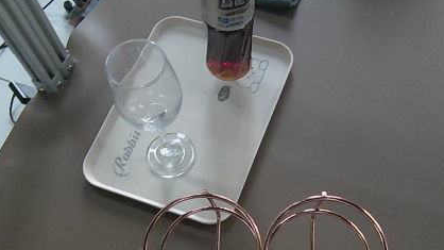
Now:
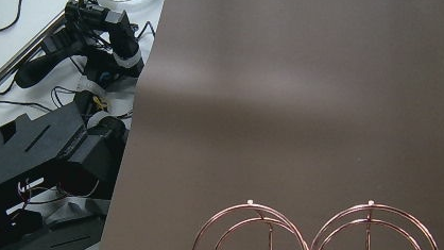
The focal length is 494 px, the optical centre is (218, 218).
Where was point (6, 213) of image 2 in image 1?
out of view
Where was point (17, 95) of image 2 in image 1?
out of view
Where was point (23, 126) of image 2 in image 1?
out of view
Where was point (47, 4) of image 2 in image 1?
out of view
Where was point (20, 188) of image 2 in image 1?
out of view
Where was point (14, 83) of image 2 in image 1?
out of view
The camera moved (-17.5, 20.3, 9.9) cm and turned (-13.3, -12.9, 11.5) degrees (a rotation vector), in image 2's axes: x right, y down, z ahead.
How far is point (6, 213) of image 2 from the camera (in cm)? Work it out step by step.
Match in image 1: out of view, so can't triangulate
Estimated depth ≈ 71.5 cm
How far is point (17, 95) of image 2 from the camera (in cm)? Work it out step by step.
Match in image 1: out of view, so can't triangulate
Estimated depth ≈ 82.8 cm
